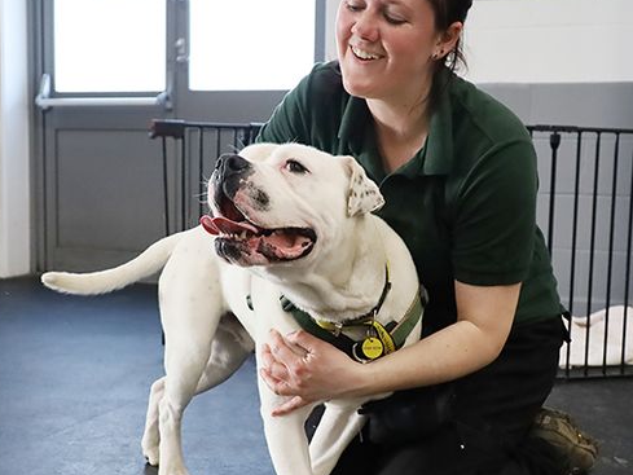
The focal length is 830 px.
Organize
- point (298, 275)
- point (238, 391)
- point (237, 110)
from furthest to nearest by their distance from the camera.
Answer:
point (237, 110)
point (238, 391)
point (298, 275)

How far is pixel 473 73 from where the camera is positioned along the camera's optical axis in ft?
12.0

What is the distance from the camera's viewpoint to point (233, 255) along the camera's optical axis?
1062 mm

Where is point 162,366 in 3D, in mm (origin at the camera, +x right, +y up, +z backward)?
(-503, -423, -2712)

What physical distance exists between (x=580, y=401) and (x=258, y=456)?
3.40 ft

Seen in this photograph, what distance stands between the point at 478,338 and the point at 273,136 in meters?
0.57

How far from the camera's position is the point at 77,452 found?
6.18 ft

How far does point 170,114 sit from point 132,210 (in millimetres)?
549

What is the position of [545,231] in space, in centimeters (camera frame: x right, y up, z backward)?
(103, 3, -374)

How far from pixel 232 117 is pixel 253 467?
265 centimetres

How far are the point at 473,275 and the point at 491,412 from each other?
33 centimetres

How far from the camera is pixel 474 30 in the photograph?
3.62m

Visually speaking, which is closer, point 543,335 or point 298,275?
point 298,275

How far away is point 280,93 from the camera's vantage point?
162 inches

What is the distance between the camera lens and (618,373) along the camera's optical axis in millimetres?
2756

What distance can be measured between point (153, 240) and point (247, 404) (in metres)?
2.23

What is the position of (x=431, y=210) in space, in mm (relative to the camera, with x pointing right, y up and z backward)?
(199, 47, -1445)

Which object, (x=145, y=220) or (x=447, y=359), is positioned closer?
(x=447, y=359)

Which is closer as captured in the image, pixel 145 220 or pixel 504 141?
pixel 504 141

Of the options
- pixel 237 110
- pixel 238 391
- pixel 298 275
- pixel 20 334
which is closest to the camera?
pixel 298 275

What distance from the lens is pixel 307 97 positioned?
1587 mm

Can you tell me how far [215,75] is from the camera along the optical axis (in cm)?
426

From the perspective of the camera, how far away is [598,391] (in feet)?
8.32
